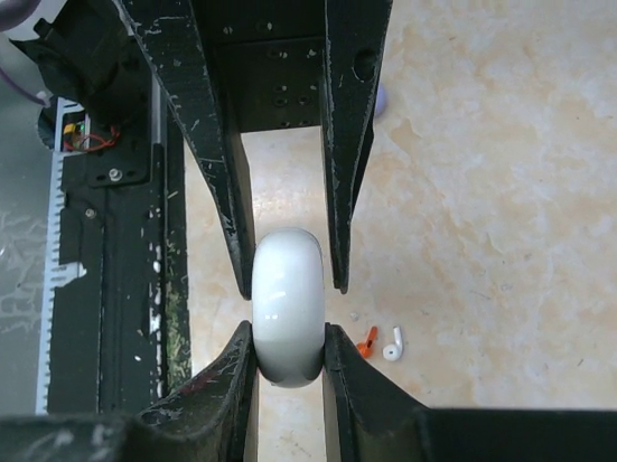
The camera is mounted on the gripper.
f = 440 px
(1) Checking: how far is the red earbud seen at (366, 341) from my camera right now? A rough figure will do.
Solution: approx. 41 centimetres
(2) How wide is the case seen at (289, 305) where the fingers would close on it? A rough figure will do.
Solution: approx. 2 centimetres
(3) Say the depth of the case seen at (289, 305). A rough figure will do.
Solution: approx. 12 centimetres
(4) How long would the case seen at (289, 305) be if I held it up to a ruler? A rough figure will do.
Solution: approx. 5 centimetres
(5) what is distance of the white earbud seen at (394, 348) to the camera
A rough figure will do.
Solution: approx. 40 centimetres
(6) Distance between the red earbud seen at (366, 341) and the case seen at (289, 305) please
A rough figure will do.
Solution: approx. 30 centimetres
